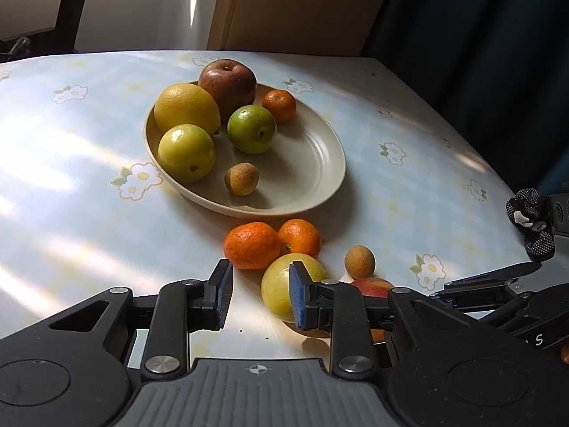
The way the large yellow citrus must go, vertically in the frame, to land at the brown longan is down.
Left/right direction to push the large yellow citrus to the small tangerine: right.
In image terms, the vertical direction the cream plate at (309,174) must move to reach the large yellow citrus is up.
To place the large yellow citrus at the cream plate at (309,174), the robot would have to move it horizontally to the right in the image.
